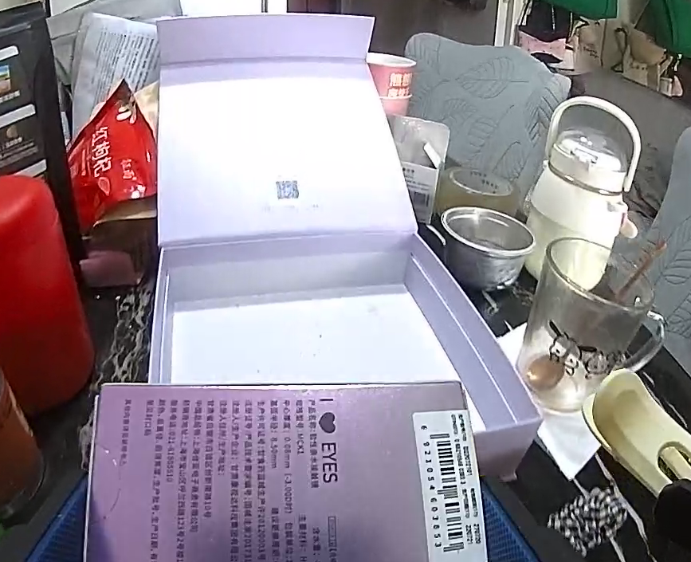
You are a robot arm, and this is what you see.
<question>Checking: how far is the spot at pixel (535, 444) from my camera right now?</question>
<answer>12.4 in</answer>
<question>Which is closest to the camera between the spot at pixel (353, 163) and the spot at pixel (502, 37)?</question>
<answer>The spot at pixel (353, 163)</answer>
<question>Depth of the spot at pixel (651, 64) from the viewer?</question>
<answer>77.4 in</answer>
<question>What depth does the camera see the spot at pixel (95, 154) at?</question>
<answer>16.3 in</answer>
